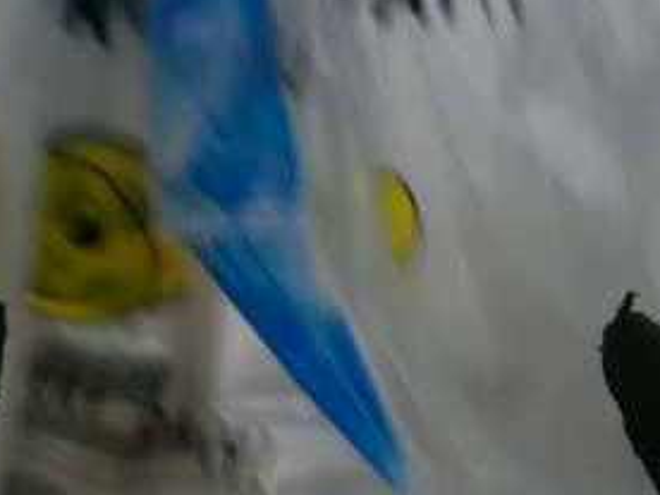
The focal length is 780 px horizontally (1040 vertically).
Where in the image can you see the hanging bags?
(266, 264)

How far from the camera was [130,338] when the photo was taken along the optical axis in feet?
1.188

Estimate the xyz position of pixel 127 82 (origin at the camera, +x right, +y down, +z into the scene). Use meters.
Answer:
(-0.091, -0.055, 0.346)

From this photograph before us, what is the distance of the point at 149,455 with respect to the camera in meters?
0.378

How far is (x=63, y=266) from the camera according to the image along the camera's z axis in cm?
34.9

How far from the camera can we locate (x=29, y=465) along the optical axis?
363 mm

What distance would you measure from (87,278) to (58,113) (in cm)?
5.8

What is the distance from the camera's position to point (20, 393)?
13.95 inches

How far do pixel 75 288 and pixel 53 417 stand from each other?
50 millimetres

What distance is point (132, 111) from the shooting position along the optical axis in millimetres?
349

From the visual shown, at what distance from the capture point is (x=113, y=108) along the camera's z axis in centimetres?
34.6

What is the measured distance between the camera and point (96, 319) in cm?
35.7

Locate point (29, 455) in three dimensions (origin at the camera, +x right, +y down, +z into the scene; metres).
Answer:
(-0.146, 0.076, 0.362)
